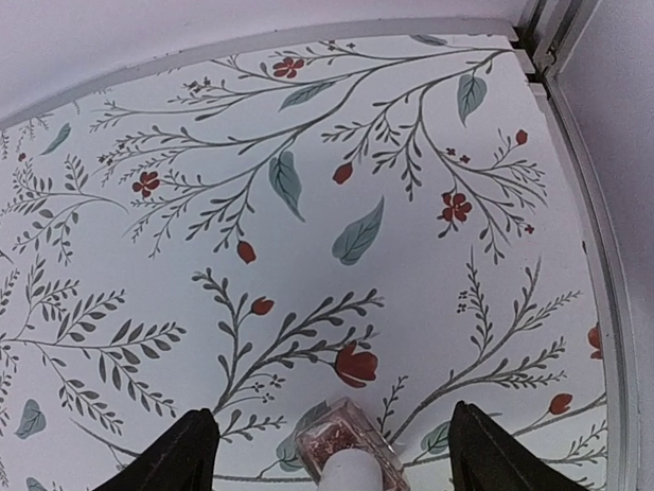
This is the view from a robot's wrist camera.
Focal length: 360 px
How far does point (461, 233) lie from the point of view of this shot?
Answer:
0.138 m
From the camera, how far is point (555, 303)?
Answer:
0.126 m
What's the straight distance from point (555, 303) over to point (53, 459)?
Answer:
0.246 m
